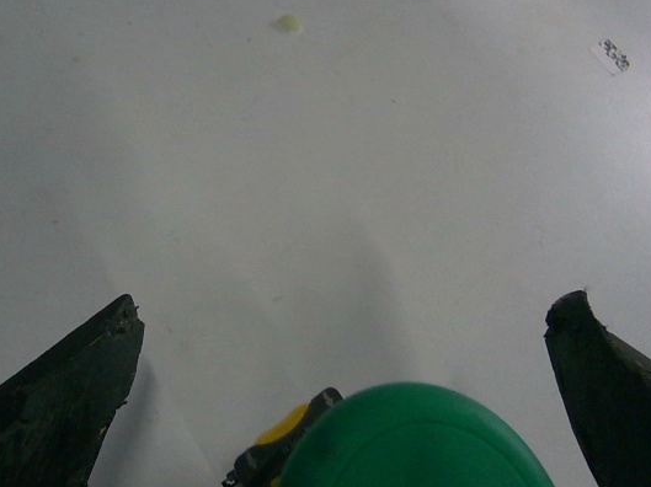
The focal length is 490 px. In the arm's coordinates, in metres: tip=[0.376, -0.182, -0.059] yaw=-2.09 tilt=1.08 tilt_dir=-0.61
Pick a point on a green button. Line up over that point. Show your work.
Green button: at (415, 439)
Spot straight below the gripper: (309, 362)
Offset right in the image ≈ 0.003 m
Offset up in the image ≈ -0.025 m
Image right, in the arm's axes = (cos(yaw), sin(yaw)) = (cos(-2.09), sin(-2.09)) = (-0.496, -0.868)
Image up, in the arm's axes = (-sin(yaw), cos(yaw)) = (0.868, -0.496)
Move = offset right * image right + offset up * image up = 0.003 * (-0.496, -0.868) + (-0.025) * (0.868, -0.496) = (-0.023, 0.010) m
Target = tip + move = (0.376, -0.182) + (-0.023, 0.010) = (0.353, -0.172) m
Distance to move = sqrt((-0.023)^2 + 0.010^2) = 0.025 m
Lined up already (within 0.02 m)? 0.025 >= 0.02, so no
